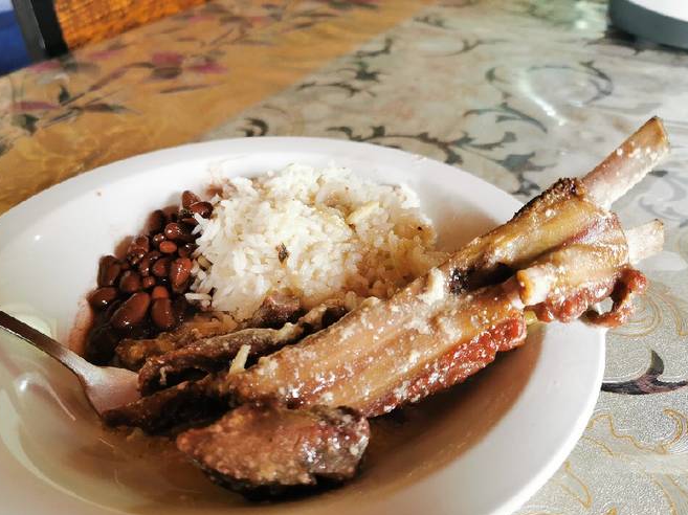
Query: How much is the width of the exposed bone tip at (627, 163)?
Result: approximately 1.3 centimeters
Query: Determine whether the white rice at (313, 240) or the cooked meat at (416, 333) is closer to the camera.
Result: the cooked meat
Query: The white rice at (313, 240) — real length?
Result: approximately 10.1 centimeters
